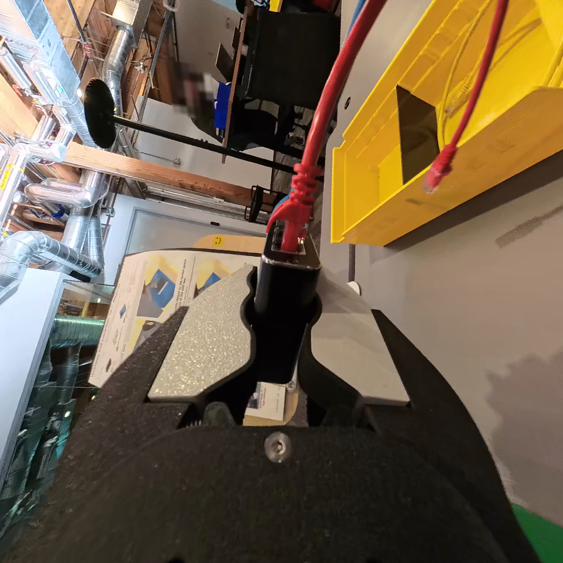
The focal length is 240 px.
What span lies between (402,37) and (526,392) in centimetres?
70.4

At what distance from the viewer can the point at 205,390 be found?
6.4 cm

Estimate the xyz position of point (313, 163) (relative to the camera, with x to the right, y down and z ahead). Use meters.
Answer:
(0.011, -0.041, 0.082)

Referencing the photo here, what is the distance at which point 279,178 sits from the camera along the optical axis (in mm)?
4978

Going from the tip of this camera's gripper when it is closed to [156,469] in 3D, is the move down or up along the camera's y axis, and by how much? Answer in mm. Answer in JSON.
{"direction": "down", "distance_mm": 45}

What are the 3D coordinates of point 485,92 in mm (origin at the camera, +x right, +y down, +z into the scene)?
(259, -240, 299)

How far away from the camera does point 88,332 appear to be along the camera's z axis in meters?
3.847

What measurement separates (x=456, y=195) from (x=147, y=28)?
7165mm

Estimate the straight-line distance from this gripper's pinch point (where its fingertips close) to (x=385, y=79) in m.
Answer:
0.387

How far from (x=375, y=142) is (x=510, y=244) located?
0.302m

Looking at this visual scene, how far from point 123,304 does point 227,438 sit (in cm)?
55.8

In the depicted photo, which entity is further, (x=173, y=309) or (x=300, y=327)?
(x=173, y=309)

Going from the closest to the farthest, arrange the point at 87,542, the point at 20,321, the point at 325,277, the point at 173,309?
the point at 87,542 → the point at 325,277 → the point at 173,309 → the point at 20,321

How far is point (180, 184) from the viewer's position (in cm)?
284.6

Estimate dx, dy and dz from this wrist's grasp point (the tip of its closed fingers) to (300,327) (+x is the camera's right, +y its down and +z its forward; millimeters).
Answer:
(9, 27, -50)

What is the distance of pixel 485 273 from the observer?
26.9 centimetres

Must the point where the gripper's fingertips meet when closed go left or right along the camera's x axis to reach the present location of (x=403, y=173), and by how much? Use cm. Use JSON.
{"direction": "right", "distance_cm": 15.9}

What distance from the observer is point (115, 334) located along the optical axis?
48.6cm

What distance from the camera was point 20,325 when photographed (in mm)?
2116

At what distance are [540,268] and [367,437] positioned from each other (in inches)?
11.38

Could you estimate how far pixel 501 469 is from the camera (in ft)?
0.743

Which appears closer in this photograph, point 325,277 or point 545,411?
point 325,277

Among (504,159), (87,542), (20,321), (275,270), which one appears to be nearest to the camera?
(87,542)

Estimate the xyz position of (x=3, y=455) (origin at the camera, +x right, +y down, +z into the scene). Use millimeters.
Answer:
(-2262, 1418, 1925)

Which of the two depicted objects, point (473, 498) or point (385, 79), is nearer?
point (473, 498)

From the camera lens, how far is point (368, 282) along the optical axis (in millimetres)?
467

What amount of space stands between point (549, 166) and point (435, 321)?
0.636 feet
